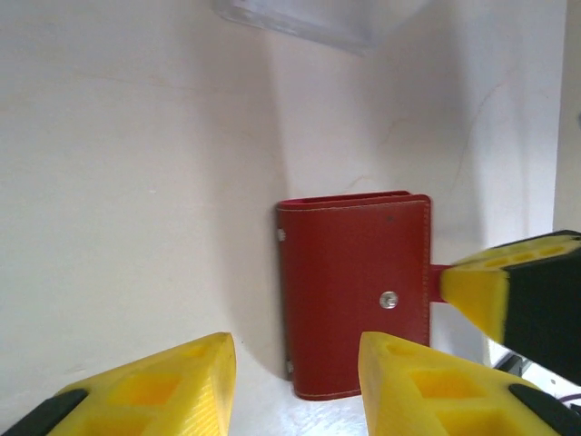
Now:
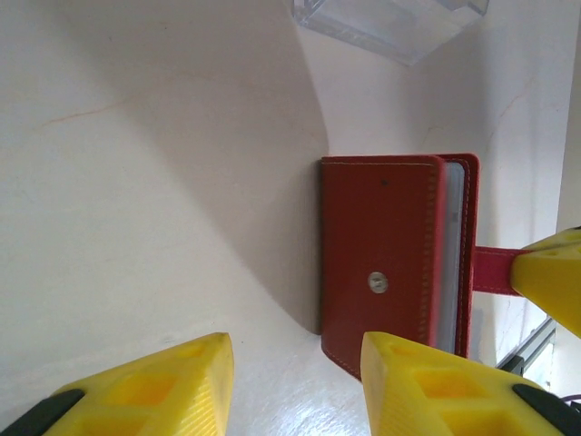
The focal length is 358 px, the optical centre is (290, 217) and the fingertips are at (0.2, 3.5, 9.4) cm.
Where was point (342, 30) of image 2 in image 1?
[276, 19]
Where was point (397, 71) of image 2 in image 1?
[348, 62]
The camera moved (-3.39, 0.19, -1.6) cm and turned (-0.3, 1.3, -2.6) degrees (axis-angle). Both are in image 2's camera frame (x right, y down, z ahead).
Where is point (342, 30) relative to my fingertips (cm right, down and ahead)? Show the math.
Match in image 1: (276, 19)
Lens distortion: small
With the camera's turn undone = (276, 19) rotated by (0.3, -1.3, 2.6) degrees = (277, 16)
Parallax in x = 277 - 342 = -65 px
Pixels from centre = 277 - 290 = -13 px
Depth = (focal length * move right - pixels from centre * move ahead) / parallax = (358 * (-3.39) - (-13) * (-1.6)) / (-65) = (-1213.62 - 20.8) / (-65) = -1234.42 / (-65) = 19.0 cm
Right of the camera = (x - centre x) * depth / focal length = (342 - 290) * 19.0 / 358 = 2.8 cm
Down from the camera = (y - centre y) * depth / focal length = (30 - 217) * 19.0 / 358 = -9.9 cm
From the fingertips = (right, down, depth) - fingertips = (2.8, -9.9, 19.0) - (0.2, 3.5, 9.4) = (2.6, -13.4, 9.6) cm
Between the fingers? no
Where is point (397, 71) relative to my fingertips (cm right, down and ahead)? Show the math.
Match in image 1: (348, 62)
Lens distortion: small
With the camera's turn undone = (348, 62) rotated by (0.3, -1.3, 2.6) degrees = (347, 63)
Parallax in x = 347 - 397 = -50 px
Pixels from centre = 347 - 290 = 57 px
Depth = (focal length * move right - pixels from centre * move ahead) / parallax = (358 * (-3.39) - 57 * (-1.6)) / (-50) = (-1213.62 - (-91.2)) / (-50) = -1122.42 / (-50) = 22.4 cm
Right of the camera = (x - centre x) * depth / focal length = (397 - 290) * 22.4 / 358 = 6.7 cm
Down from the camera = (y - centre y) * depth / focal length = (71 - 217) * 22.4 / 358 = -9.1 cm
From the fingertips = (right, down, depth) - fingertips = (6.7, -9.1, 22.4) - (0.2, 3.5, 9.4) = (6.5, -12.6, 13.0) cm
Between the fingers? no
